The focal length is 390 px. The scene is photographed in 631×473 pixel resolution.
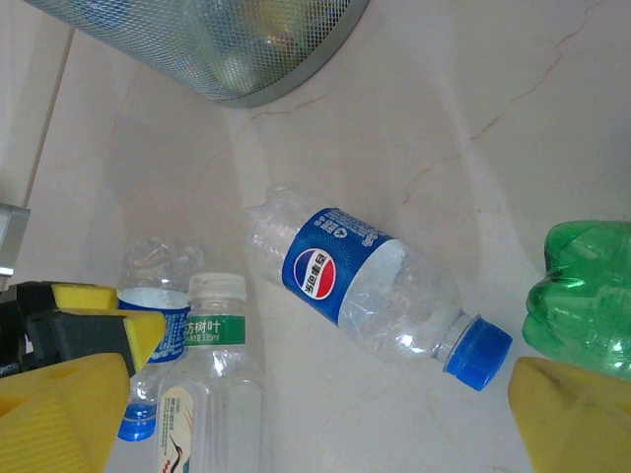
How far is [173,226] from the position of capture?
0.358 metres

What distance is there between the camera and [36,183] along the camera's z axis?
53.8 centimetres

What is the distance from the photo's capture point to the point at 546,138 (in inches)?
8.02

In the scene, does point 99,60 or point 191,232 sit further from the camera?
point 99,60

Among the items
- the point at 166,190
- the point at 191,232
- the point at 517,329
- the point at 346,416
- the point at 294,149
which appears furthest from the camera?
the point at 166,190

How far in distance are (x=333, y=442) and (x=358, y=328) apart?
96 mm

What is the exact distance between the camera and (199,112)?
36.8cm

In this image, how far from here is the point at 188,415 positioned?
225 millimetres

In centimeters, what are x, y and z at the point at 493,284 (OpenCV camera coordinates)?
(9.6, 2.5, 20.5)

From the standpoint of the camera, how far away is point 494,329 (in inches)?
6.87

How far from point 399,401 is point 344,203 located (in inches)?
5.03

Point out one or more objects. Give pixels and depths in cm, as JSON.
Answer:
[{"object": "green bottle", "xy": [587, 296], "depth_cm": 13.9}, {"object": "blue-capped Pepsi bottle", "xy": [371, 296], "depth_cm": 18.4}]

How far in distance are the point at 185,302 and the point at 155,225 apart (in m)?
0.114

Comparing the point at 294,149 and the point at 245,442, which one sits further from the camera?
the point at 294,149

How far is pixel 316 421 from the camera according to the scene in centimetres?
24.5

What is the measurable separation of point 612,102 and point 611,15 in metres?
0.048

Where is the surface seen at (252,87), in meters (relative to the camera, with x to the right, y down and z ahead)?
(-0.047, -0.116, 0.299)

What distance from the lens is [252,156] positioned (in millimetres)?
319
